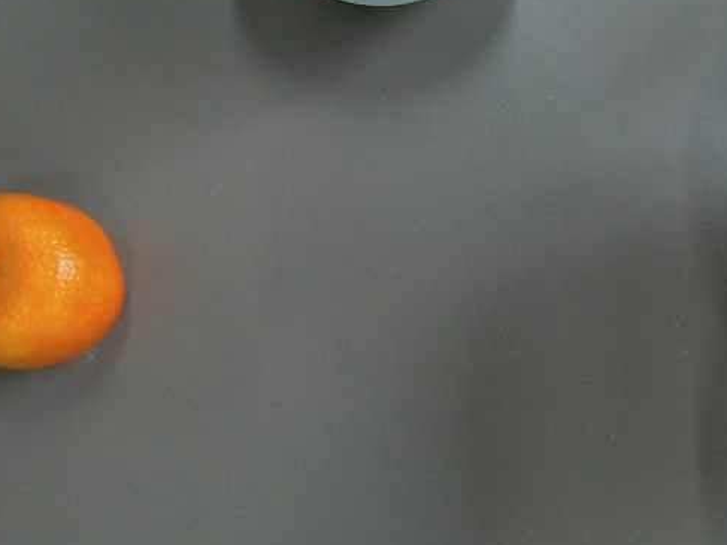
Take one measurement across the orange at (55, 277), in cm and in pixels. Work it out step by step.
Actual size: about 6.6 cm
Opposite edges: (55, 202), (55, 363)
Size in the image = 363 - 202 = 161 px
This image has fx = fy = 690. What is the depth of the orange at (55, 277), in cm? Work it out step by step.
Distance from the camera = focal length * actual size / size in the image = 690 * 6.6 / 161 = 28.3 cm
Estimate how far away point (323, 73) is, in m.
0.330
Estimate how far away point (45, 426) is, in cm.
30.5
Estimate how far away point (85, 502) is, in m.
0.300
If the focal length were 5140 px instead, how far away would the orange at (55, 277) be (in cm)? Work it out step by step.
Distance from the camera = focal length * actual size / size in the image = 5140 * 6.6 / 161 = 210.7 cm
